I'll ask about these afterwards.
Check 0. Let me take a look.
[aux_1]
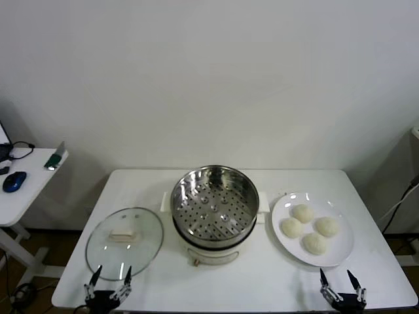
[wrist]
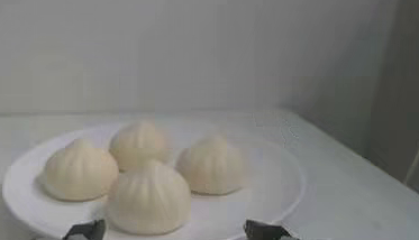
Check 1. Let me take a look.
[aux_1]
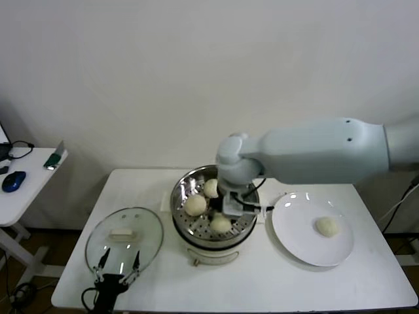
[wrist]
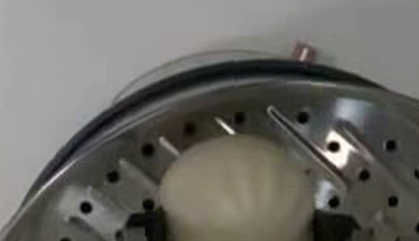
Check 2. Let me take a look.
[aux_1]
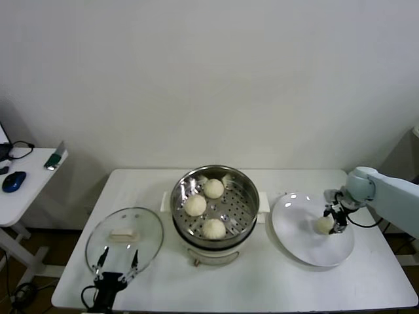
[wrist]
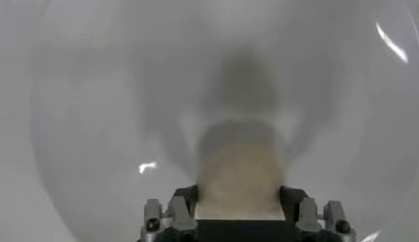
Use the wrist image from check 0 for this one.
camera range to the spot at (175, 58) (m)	0.67
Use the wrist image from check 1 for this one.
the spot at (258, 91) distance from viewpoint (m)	0.23
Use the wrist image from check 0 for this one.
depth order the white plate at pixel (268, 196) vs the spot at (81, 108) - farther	spot at (81, 108)
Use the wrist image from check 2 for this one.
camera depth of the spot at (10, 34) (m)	0.23
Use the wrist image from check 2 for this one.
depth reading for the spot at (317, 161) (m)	0.24
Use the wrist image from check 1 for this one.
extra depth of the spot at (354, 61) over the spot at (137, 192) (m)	0.15
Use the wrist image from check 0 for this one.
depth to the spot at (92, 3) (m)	0.62
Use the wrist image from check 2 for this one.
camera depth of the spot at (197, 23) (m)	0.23
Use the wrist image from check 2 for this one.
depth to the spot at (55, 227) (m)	0.24
